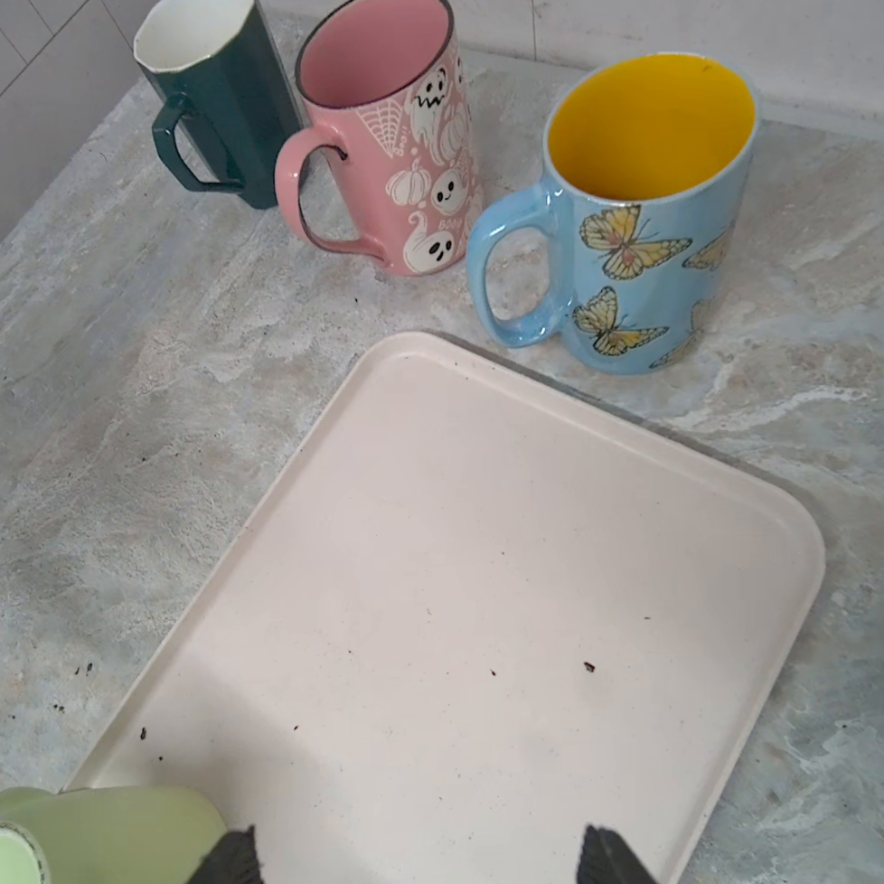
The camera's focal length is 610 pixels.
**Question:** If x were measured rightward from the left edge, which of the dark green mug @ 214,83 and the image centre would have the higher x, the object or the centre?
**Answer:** the centre

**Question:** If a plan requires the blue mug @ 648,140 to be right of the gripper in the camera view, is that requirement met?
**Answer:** yes

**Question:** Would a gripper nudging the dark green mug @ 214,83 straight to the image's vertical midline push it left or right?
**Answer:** right

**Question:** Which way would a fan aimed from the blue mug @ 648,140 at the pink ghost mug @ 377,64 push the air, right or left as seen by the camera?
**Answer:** left

